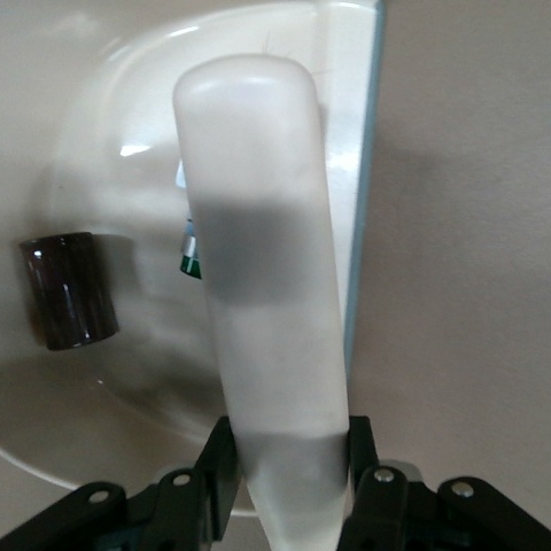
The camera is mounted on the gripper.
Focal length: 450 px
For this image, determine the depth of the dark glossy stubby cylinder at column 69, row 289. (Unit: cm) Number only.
19.1
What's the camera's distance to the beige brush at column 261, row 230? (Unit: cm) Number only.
12.5
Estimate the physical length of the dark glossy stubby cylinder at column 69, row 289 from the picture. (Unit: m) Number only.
0.049
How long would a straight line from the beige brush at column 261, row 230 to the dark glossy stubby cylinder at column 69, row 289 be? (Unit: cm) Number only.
11.5
